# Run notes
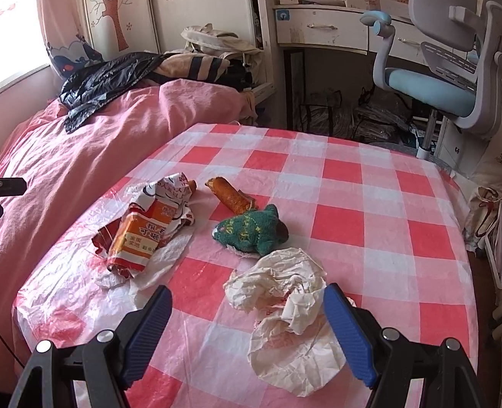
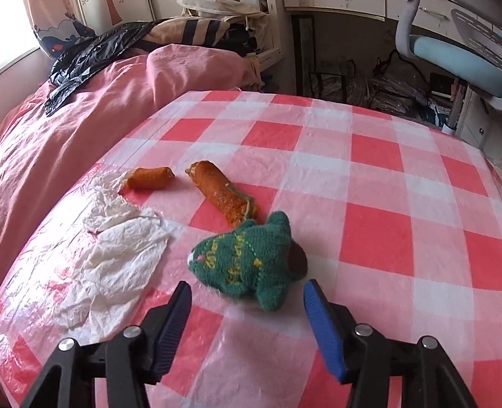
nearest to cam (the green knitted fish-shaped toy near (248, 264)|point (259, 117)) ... The green knitted fish-shaped toy near (248, 264).
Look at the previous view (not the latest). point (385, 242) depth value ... 20.9 cm.
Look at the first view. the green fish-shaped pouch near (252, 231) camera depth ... 20.5 cm.
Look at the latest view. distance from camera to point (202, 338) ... 11.5 cm.
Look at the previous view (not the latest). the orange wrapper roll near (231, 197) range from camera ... 26.1 cm.
